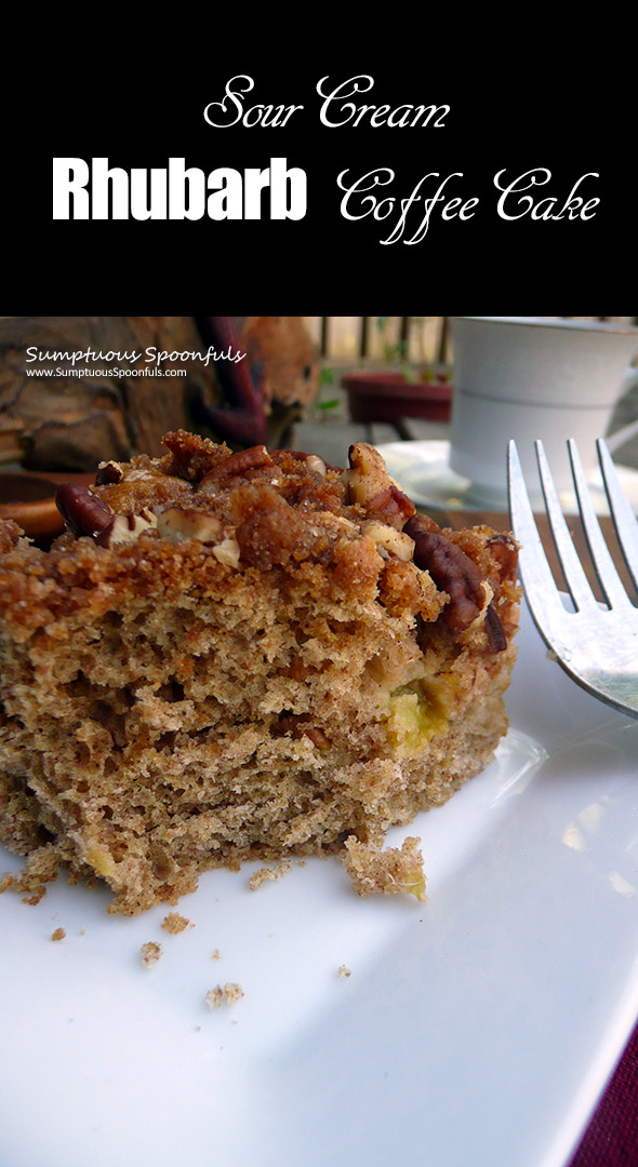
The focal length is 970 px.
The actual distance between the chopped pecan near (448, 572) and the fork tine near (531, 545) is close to 1.5 inches.
